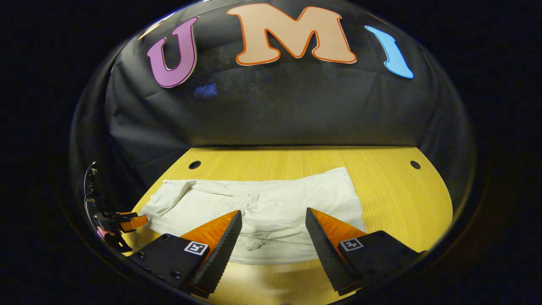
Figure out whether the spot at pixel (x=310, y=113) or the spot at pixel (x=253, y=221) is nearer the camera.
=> That would be the spot at pixel (x=253, y=221).
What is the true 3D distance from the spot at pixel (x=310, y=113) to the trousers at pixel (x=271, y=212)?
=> Straight line: 33.7 cm.
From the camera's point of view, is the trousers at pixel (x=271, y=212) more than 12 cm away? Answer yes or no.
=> Yes.
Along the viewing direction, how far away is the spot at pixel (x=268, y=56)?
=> About 27.5 cm from the camera.
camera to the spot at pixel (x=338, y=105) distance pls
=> It's roughly 35.9 cm from the lens.
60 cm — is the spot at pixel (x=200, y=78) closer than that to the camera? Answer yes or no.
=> Yes.
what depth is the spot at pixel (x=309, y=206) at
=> About 23.8 cm from the camera.
